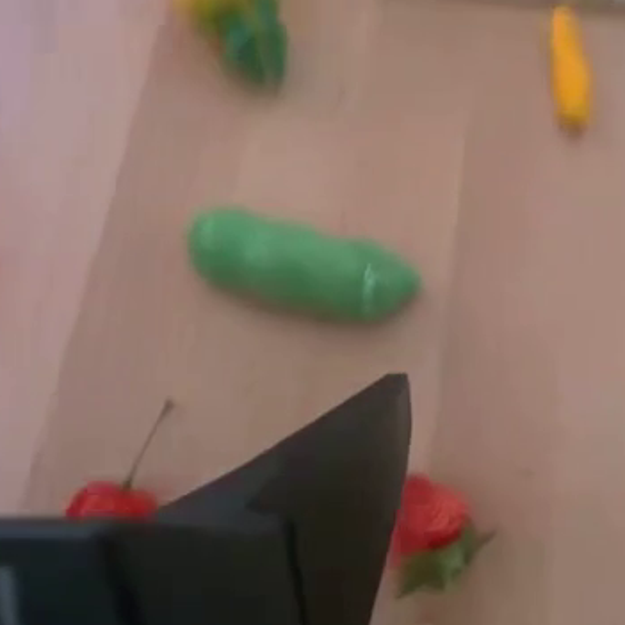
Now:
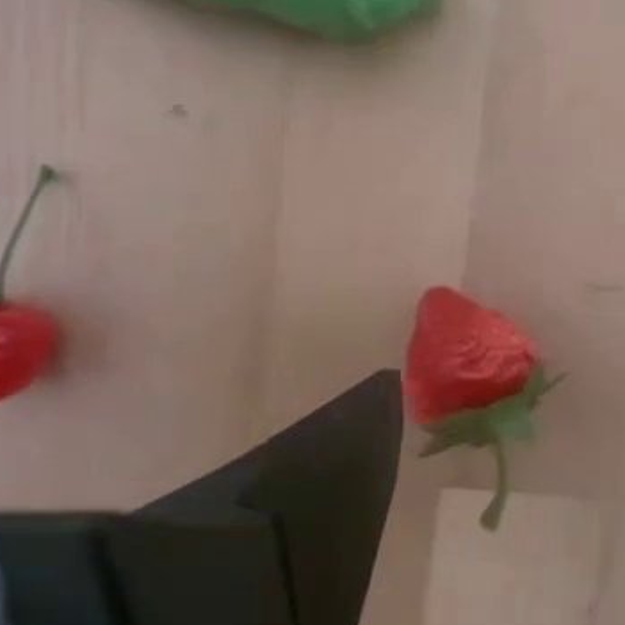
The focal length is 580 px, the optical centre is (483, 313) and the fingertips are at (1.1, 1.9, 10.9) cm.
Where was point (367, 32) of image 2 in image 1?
[365, 317]
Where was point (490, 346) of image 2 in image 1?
[441, 510]
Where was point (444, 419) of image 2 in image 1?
[412, 556]
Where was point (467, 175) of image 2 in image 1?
[433, 399]
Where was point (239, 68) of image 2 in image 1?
[289, 340]
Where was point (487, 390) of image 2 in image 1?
[439, 538]
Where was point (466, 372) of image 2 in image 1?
[428, 527]
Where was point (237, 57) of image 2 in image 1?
[288, 334]
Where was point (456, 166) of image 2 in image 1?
[426, 395]
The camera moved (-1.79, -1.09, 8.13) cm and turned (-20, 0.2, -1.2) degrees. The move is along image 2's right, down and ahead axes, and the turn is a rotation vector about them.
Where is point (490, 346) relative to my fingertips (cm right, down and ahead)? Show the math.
In image 1: (441, 510)
Lens distortion: small
Without the rotation = (441, 510) rotated by (20, -0.2, 1.2) degrees = (439, 300)
Disparity in x = 439 - 490 = -51 px
Pixels from centre = 439 - 483 = -44 px
Depth = (focal length * move right - pixels from centre * move ahead) / disparity = (580 * (-1.79) - (-44) * 8.13) / (-51) = (-1038.2 - (-357.72)) / (-51) = -680.48 / (-51) = 13.3 cm
Right of the camera = (x - centre x) * depth / focal length = (490 - 483) * 13.3 / 580 = 0.2 cm
Down from the camera = (y - centre y) * depth / focal length = (346 - 313) * 13.3 / 580 = 0.8 cm
Offset = (right, down, depth) - fingertips = (0.2, 0.8, 13.3) - (1.1, 1.9, 10.9) = (-0.9, -1.1, 2.4) cm
Would the fingertips close on that exact spot? no
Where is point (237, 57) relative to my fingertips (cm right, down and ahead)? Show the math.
In image 1: (288, 334)
Lens distortion: small
Without the rotation = (288, 334) rotated by (20, -0.2, 1.2) degrees = (277, 121)
Disparity in y = 121 - 57 = 64 px
Pixels from centre = 121 - 313 = -192 px
Depth = (focal length * move down - pixels from centre * move ahead) / disparity = (580 * (-1.09) - (-192) * 8.13) / 64 = (-632.2 - (-1560.96)) / 64 = 928.76 / 64 = 14.5 cm
Right of the camera = (x - centre x) * depth / focal length = (237 - 483) * 14.5 / 580 = -6.2 cm
Down from the camera = (y - centre y) * depth / focal length = (57 - 313) * 14.5 / 580 = -6.4 cm
Offset = (right, down, depth) - fingertips = (-6.2, -6.4, 14.5) - (1.1, 1.9, 10.9) = (-7.3, -8.3, 3.6) cm
Would the fingertips close on that exact spot? no
